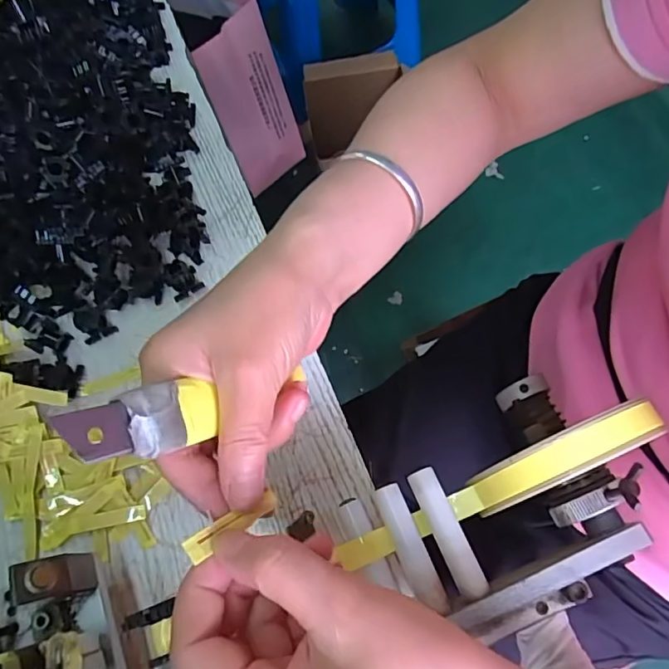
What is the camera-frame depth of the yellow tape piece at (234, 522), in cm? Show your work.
Edges: (187, 555), (275, 496)
Physical size parallel to the image plane ≈ 4.1 cm
Size in pixels = √((275 − 187)² + (555 − 496)²) = 106 px
Focal length ≈ 530 px
Distance = focal length × physical size ÷ size in pixels = 530 × 4.1 ÷ 106 = 20.5 cm
